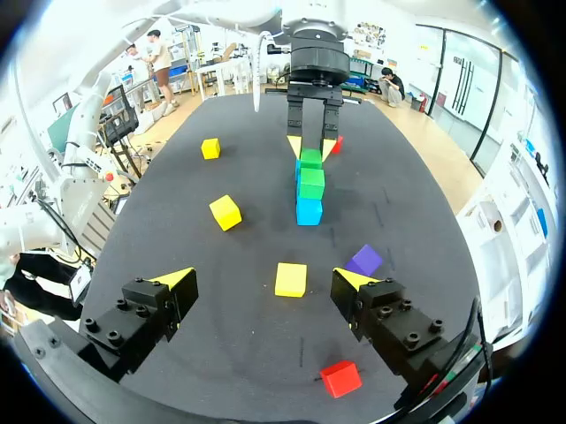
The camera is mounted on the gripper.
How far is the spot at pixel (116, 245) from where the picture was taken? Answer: 23.6 cm.
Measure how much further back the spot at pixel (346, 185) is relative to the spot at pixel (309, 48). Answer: Around 16.5 cm deeper.
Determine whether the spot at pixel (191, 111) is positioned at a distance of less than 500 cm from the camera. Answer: yes
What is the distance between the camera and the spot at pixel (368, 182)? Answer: Depth: 30.5 cm.
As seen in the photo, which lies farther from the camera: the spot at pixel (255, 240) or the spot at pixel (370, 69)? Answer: The spot at pixel (370, 69) is deeper.
